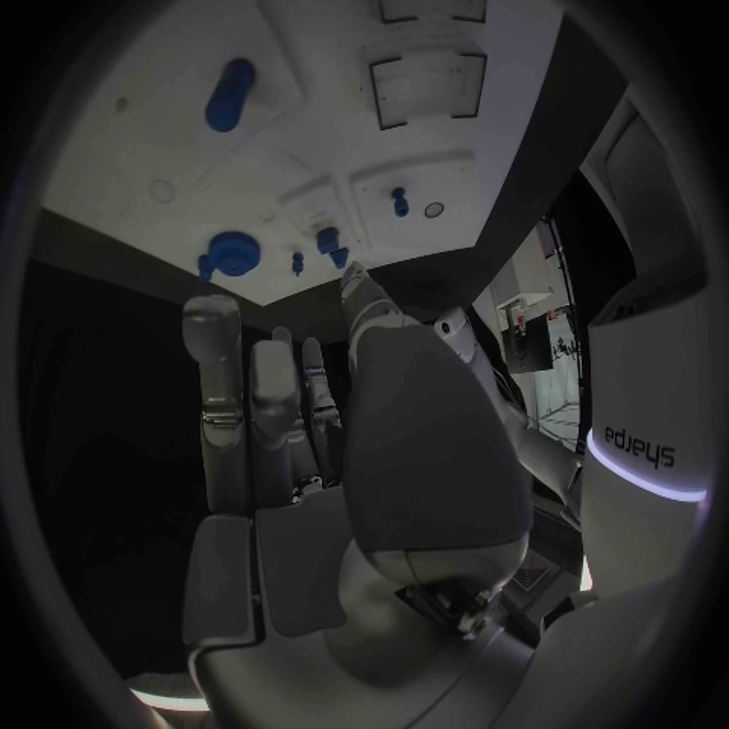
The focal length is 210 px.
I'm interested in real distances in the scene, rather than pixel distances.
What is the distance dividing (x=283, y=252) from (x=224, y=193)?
10.5 centimetres

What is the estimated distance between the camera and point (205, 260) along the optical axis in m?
0.186

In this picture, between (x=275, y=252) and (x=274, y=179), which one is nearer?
(x=274, y=179)

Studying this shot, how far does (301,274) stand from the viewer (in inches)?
11.43

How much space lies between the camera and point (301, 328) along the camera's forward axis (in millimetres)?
538

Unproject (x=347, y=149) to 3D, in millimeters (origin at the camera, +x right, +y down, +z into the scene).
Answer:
(-10, -133, 125)

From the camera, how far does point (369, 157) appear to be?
0.439 ft

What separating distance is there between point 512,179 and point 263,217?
10.40 inches

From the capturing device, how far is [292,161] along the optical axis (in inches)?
4.92

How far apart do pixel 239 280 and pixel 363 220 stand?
193mm

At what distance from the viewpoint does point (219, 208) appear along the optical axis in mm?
141

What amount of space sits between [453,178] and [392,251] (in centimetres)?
13.0

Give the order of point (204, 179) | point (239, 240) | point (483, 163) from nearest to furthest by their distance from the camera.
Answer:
point (204, 179) → point (483, 163) → point (239, 240)

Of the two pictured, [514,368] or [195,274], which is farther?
[514,368]

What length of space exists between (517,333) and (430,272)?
1.660 m

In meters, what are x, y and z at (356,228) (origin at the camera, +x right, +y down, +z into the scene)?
(-0.004, -0.124, 0.214)

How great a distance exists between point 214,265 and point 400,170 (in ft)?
0.686

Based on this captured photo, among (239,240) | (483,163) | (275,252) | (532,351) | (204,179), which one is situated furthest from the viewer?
(532,351)

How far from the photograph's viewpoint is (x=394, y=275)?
1.157 ft

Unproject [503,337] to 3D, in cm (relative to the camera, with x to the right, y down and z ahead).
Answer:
(134.1, -19.2, 161.5)

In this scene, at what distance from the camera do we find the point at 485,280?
41.3 centimetres

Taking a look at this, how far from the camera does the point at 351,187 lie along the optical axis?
0.518 feet
